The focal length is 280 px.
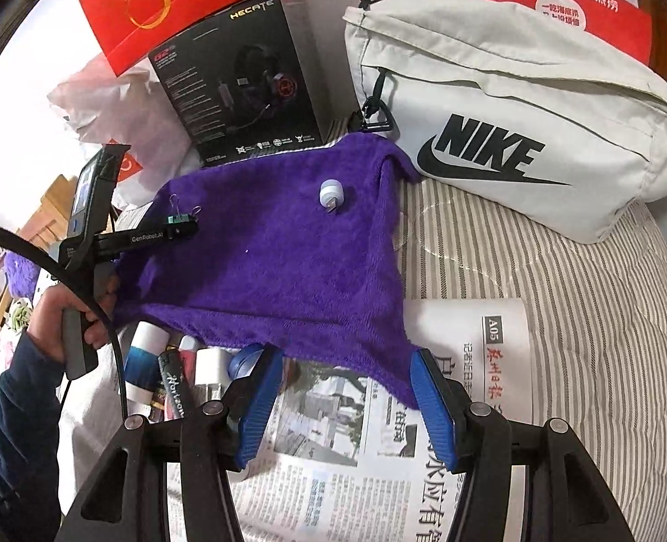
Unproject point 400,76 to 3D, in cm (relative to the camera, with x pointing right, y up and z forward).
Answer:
(5.8, 17.8, 20.6)

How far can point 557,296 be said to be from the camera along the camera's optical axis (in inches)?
6.95

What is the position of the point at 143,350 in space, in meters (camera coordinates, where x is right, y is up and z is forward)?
(-0.176, -0.070, 0.208)

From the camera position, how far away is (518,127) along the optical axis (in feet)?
0.53

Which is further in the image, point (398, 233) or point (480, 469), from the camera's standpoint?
point (398, 233)

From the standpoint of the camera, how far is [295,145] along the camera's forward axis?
1.234 ft

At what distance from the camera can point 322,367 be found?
196 millimetres

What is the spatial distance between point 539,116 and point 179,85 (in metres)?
0.43

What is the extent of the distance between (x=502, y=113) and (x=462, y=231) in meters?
0.11

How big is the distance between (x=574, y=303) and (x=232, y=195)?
390 mm

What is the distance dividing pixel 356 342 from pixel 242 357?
0.09 metres

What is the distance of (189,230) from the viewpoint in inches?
11.59

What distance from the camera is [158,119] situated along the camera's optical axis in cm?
32.3

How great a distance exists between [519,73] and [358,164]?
0.19 m

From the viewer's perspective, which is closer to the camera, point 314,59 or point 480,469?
point 480,469

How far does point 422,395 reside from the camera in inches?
3.63

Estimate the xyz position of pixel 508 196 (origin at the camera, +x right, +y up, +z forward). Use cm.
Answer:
(15.9, 7.0, 21.5)

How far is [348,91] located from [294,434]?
0.45m

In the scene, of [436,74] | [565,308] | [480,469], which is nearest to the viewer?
[480,469]

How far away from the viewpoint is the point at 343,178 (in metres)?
0.29

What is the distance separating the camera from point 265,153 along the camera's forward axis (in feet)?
1.29

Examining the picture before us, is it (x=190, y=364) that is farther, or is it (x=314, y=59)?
(x=314, y=59)

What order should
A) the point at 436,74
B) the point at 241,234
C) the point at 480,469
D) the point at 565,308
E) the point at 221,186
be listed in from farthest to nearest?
the point at 221,186 > the point at 241,234 > the point at 436,74 > the point at 565,308 > the point at 480,469
